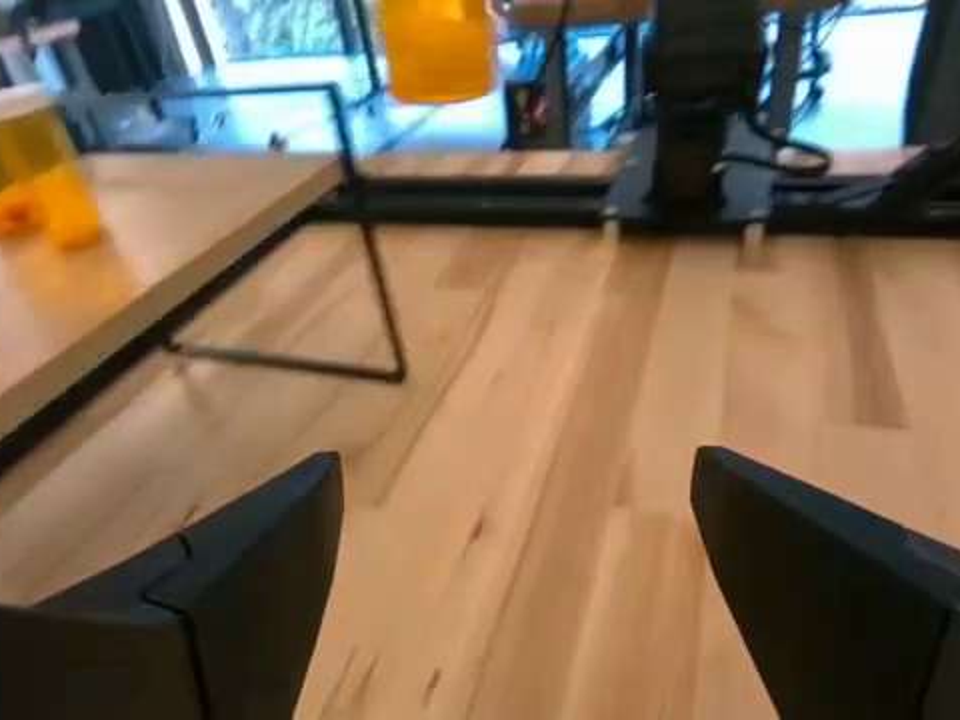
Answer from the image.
how far do the fingers have to go forward to get to the white cap at column 17, row 101
Answer in cm. roughly 16.7 centimeters
Which direction and how far sideways to align the fingertips with the white cap at column 17, row 101? Answer in cm. left 17.8 centimeters
